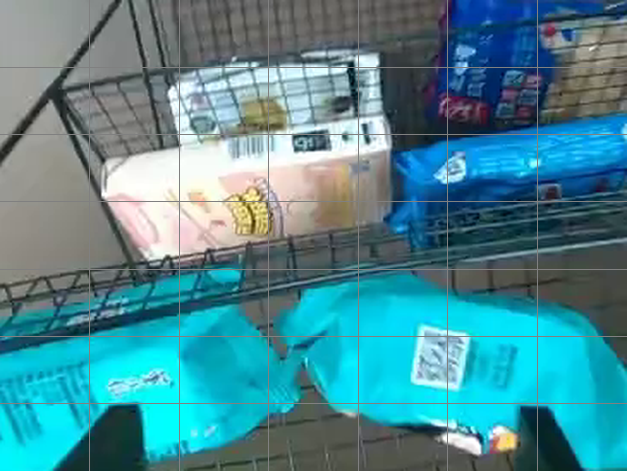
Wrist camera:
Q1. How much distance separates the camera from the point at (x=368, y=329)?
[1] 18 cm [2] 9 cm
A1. [1] 18 cm

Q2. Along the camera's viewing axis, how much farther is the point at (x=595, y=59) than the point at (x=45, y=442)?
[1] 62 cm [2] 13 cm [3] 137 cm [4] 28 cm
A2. [4] 28 cm

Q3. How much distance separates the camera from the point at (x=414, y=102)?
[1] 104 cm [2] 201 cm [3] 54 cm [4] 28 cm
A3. [3] 54 cm

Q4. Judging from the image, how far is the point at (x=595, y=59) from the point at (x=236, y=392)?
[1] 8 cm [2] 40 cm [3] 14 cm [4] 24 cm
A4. [2] 40 cm

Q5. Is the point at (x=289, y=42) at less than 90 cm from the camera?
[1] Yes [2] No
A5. [1] Yes

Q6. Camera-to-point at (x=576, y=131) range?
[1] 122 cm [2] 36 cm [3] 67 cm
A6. [2] 36 cm

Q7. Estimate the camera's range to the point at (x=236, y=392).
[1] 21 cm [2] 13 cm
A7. [1] 21 cm

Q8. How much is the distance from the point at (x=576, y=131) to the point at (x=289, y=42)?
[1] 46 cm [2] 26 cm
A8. [2] 26 cm

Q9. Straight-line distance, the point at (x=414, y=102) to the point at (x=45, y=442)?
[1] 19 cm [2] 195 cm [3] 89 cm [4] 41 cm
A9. [4] 41 cm

